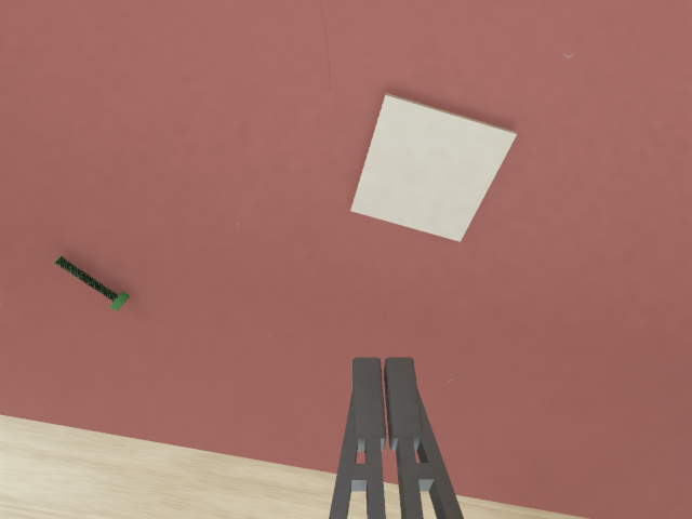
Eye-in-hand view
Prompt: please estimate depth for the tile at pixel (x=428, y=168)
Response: 22.4 centimetres

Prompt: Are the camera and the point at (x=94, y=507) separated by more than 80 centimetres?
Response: no

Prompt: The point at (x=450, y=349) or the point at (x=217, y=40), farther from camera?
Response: the point at (x=450, y=349)

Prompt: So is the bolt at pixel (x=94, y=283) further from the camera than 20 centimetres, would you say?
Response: yes

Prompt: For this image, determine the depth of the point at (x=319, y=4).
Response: 18.7 centimetres

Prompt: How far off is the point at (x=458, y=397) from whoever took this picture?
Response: 34.9 centimetres

